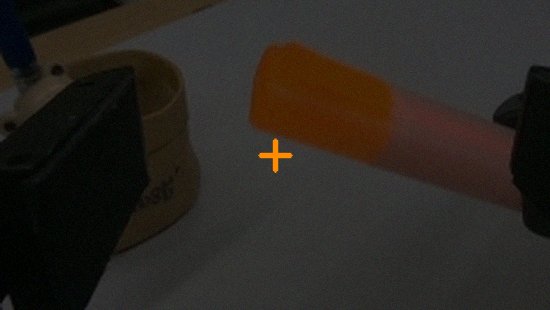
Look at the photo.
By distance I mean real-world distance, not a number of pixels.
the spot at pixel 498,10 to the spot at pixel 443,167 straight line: 39.7cm
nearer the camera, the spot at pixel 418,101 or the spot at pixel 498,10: The spot at pixel 418,101
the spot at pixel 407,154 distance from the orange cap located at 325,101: 2.7cm
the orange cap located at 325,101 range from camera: 12.4cm
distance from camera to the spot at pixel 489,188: 14.1cm
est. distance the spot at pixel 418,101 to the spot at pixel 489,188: 3.3cm
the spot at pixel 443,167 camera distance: 13.6cm
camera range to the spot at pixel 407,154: 13.2cm
